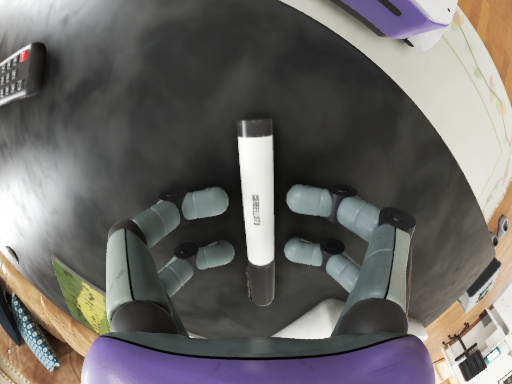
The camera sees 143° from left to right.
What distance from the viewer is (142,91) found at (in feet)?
0.31

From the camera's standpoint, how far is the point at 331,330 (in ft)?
0.44

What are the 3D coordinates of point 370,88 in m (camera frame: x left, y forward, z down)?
(-0.065, 0.093, -0.059)

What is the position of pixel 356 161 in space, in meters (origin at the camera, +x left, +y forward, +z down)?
(-0.060, 0.112, -0.018)

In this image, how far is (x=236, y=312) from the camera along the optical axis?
6.91 inches

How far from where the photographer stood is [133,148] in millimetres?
110

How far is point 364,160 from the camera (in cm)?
11.2

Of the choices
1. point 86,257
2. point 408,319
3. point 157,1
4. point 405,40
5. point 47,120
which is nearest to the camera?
point 157,1

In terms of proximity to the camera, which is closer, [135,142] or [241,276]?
[135,142]

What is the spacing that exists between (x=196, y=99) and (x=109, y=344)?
0.11 m

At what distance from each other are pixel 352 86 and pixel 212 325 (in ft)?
0.81

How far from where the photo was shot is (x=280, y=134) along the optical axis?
107mm

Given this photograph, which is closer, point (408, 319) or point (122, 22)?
point (122, 22)

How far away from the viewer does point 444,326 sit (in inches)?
50.51

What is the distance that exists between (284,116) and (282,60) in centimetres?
3.1

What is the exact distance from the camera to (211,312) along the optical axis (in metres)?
0.18

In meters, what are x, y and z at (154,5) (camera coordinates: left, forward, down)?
(0.059, 0.072, -0.108)

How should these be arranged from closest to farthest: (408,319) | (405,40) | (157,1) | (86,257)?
(157,1) < (86,257) < (408,319) < (405,40)

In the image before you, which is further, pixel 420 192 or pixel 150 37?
pixel 420 192

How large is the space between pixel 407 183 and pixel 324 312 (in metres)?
0.13

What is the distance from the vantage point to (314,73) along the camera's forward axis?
9.2 centimetres

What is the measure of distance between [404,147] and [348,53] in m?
0.07
